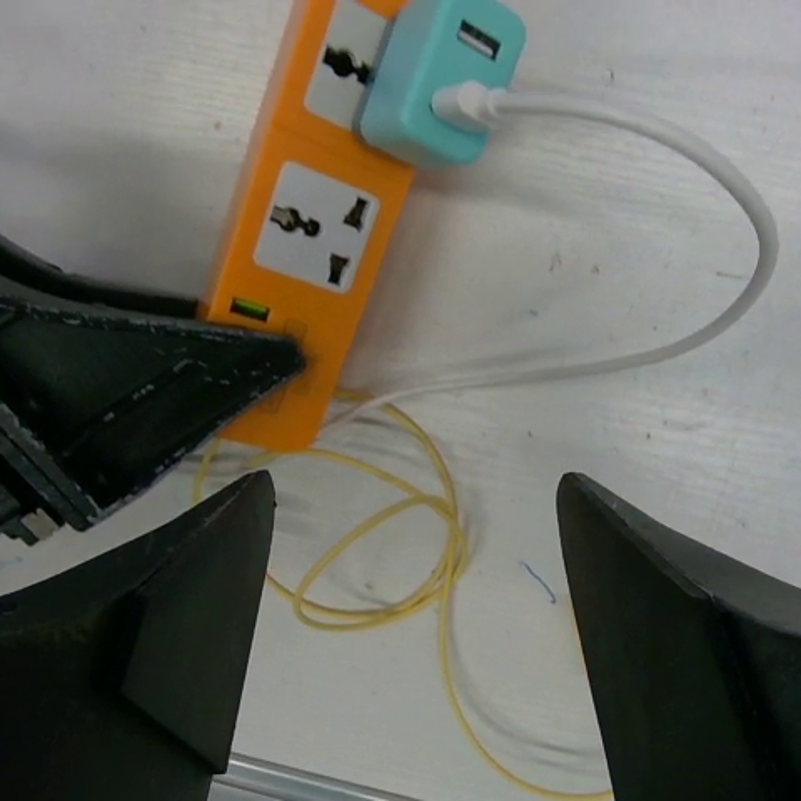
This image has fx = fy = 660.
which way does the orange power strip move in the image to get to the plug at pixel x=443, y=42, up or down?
up
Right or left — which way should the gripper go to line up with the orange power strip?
left
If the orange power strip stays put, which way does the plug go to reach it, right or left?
left
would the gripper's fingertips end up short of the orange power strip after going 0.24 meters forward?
No.
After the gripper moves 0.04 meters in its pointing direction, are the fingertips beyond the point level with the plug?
No.
